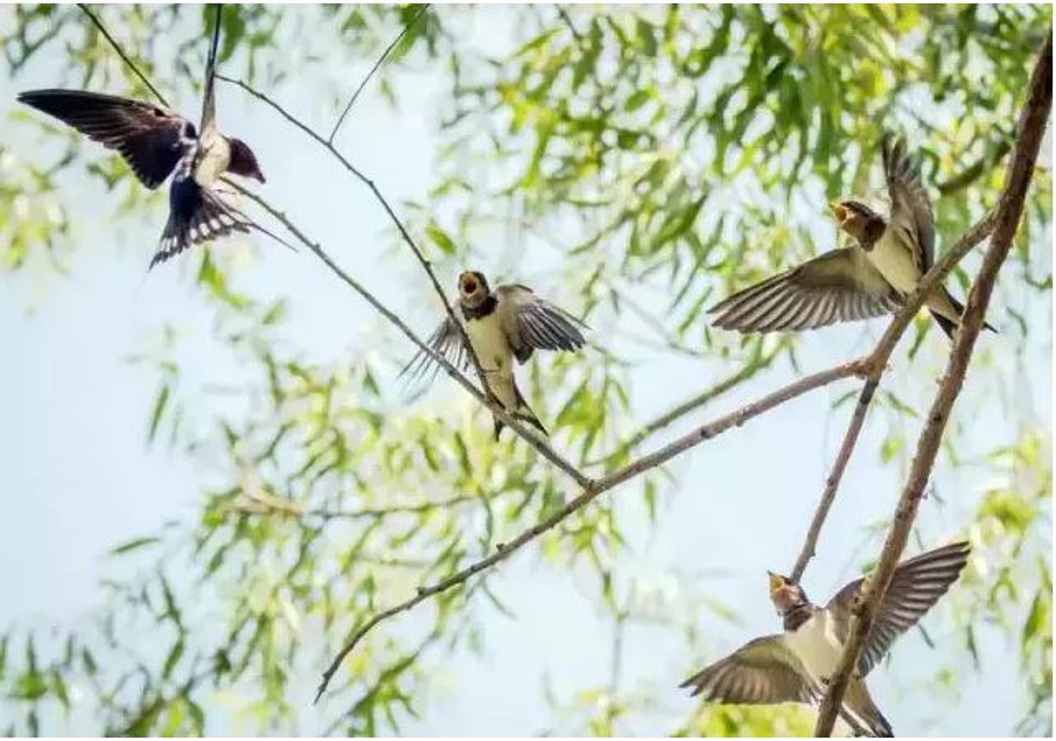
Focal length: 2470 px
Tell me if point (x=256, y=527) is beyond 0.9 m from the camera. Answer: Yep.
The perched swallow with open beak @ (x=854, y=267) and point (x=608, y=114): distance? Answer: Around 0.45 m.
Which one is more distant from the lens: the perched swallow with open beak @ (x=854, y=267) or point (x=781, y=228)? Answer: Point (x=781, y=228).
Tell me how far into the scene point (x=608, y=114) sits, measured from the camera. Answer: Around 2.00 m.
How far off is point (x=724, y=186) from whoever took this picture? Answer: Around 1.98 m.
